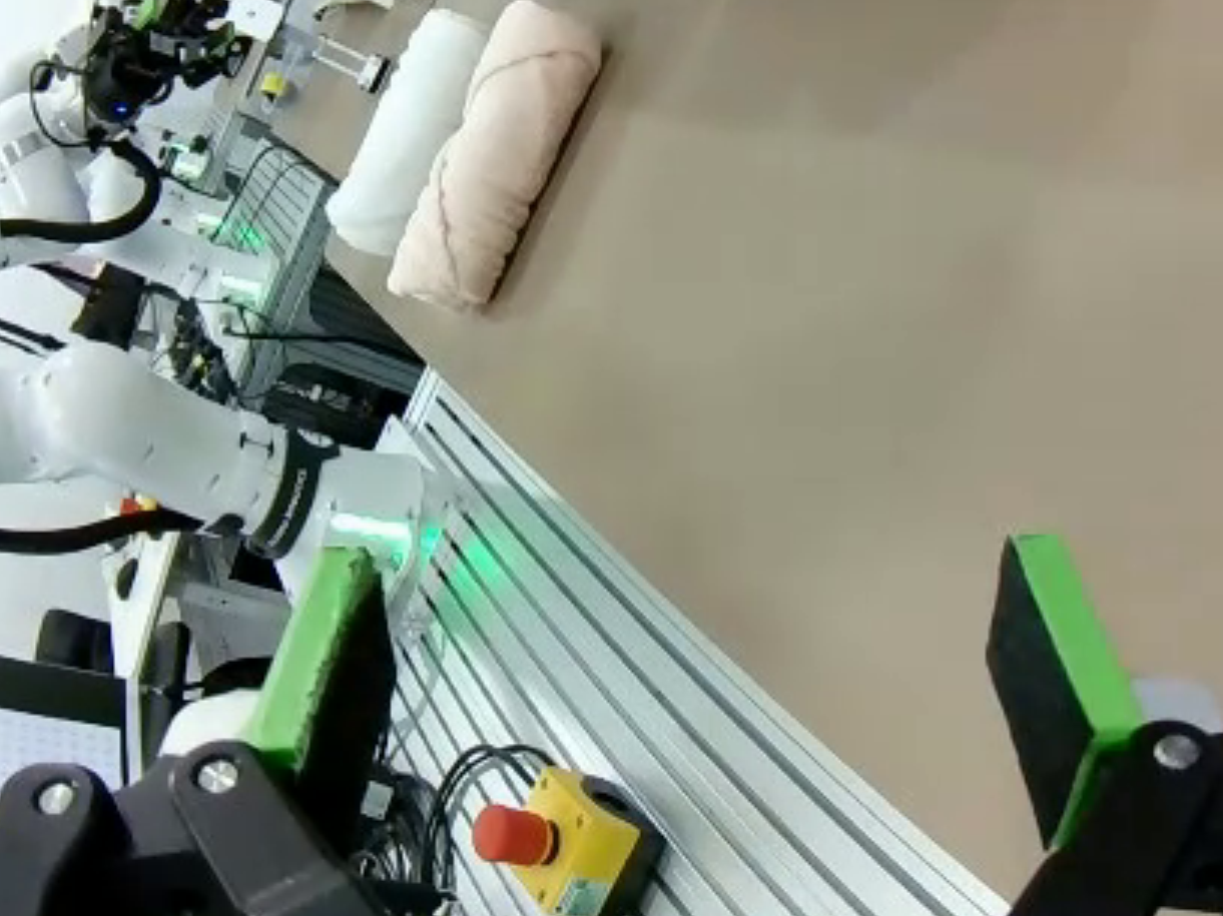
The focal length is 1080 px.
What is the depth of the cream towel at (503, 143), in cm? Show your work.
Real size ≈ 20.9 cm
Opposite edges: (434, 300), (561, 15)
Size in the image = √((561 − 434)² + (300 − 15)²) = 312 px
Distance from the camera = focal length × real size / size in the image = 1080 × 20.9 / 312 = 72.3 cm
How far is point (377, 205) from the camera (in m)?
0.853
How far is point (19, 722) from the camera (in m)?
1.093
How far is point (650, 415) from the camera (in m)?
0.536
